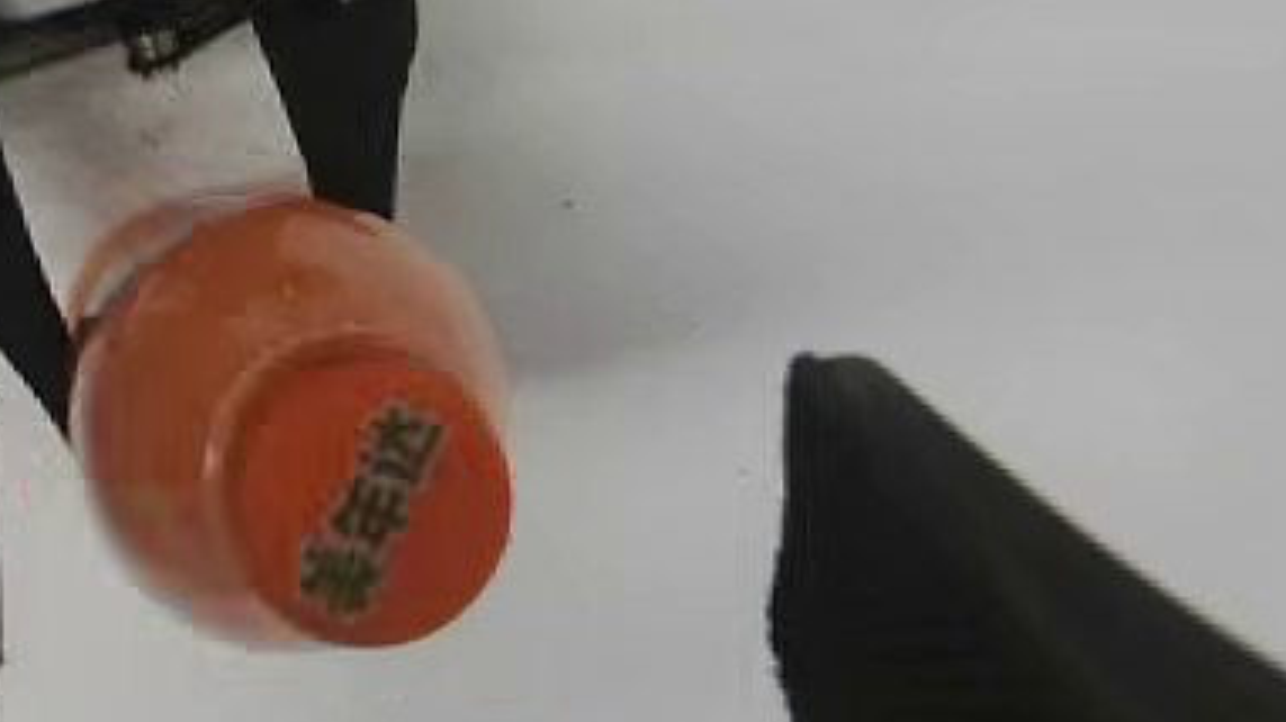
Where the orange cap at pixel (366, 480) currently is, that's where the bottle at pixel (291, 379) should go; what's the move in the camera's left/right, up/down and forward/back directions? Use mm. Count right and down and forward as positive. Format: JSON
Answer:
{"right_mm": 8, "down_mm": 9, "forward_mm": -9}
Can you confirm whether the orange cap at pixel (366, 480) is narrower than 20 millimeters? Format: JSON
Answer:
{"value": false}
